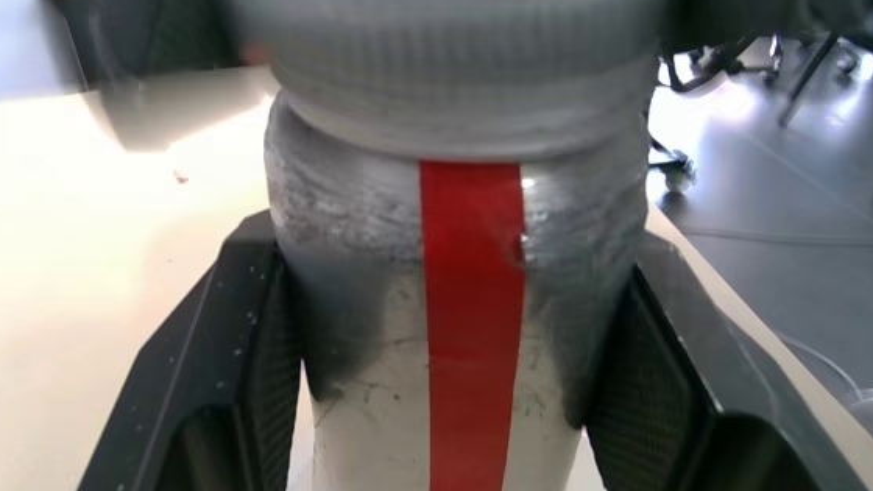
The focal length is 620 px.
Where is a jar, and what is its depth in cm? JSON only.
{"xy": [451, 349], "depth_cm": 6.5}
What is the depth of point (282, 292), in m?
0.07
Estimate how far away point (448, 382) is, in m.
0.07
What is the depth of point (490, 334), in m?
0.06
